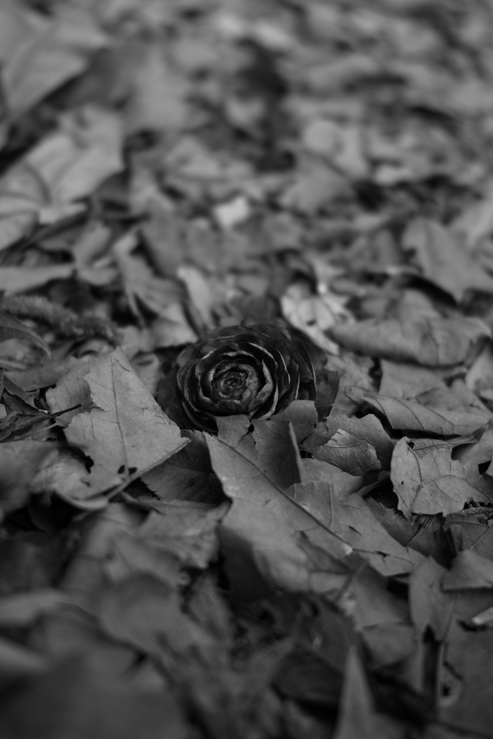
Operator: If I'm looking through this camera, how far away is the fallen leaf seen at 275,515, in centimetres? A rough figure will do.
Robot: 29 cm
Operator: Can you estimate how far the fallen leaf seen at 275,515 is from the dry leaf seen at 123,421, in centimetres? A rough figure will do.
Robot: 7 cm
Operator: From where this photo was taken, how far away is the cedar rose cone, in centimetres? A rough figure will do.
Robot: 32 cm
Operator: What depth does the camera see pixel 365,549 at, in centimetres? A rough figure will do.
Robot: 29 cm
